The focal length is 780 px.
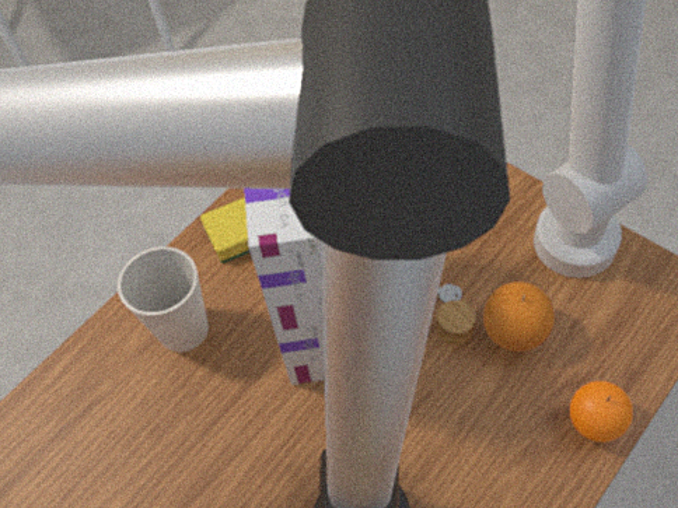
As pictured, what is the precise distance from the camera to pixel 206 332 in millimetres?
909

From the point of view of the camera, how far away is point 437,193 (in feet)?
0.840

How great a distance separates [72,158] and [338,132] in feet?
0.516

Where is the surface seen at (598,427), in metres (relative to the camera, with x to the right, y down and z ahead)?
(0.262, 0.175, 0.767)

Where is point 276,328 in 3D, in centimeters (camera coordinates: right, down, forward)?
(-6.0, 7.2, 75.4)

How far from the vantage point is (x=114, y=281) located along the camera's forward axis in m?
1.925

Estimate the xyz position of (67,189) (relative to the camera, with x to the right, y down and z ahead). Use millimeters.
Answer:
(-716, -169, 2096)

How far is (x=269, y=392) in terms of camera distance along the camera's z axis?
2.836 ft

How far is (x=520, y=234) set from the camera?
0.958 metres

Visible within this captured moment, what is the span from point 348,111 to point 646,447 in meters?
1.574

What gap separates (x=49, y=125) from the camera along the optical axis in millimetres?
342

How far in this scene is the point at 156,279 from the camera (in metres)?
0.878

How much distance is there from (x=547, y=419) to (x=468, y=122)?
2.141ft

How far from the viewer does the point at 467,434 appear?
2.693 ft

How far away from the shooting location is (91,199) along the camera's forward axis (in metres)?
2.072

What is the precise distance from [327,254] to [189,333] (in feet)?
1.833
